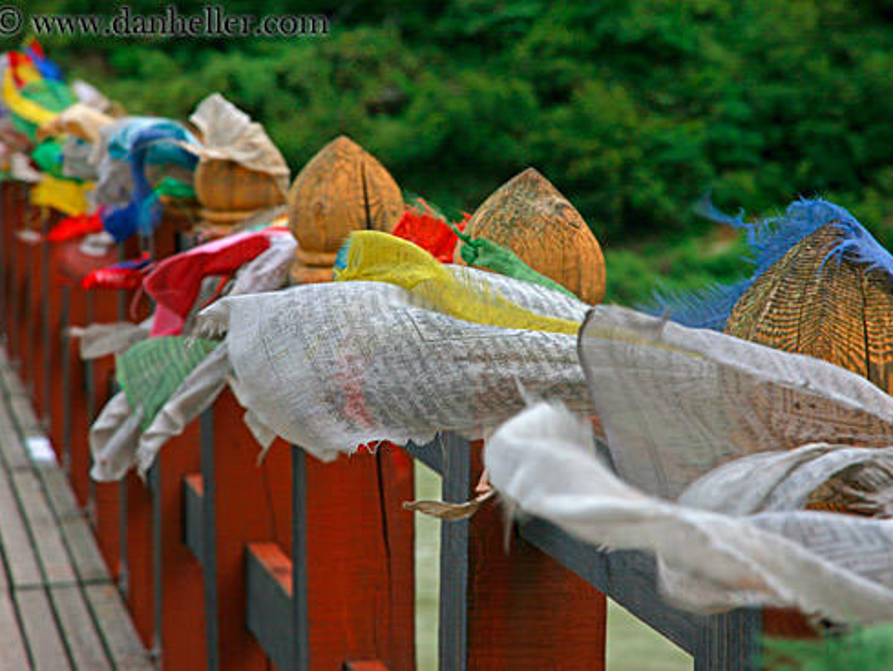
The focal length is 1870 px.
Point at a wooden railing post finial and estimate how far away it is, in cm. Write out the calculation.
Location: (338, 205)
Edge pixels: (293, 280), (369, 154)
Apparent size = sqrt((369 - 293)^2 + (280 - 154)^2) = 147 px
True size ≈ 16.5 cm
Depth = focal length * true size / apparent size = 1870 * 16.5 / 147 = 209.9 cm
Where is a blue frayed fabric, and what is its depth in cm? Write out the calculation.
Location: (777, 247)
Edge pixels: (645, 306), (879, 244)
Apparent size = sqrt((879 - 645)^2 + (306 - 244)^2) = 242 px
True size ≈ 18.2 cm
Depth = focal length * true size / apparent size = 1870 * 18.2 / 242 = 140.6 cm
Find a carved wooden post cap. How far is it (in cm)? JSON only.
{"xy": [851, 322], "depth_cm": 133.7}
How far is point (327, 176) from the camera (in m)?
2.094
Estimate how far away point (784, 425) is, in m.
1.253
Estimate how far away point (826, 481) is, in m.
1.203
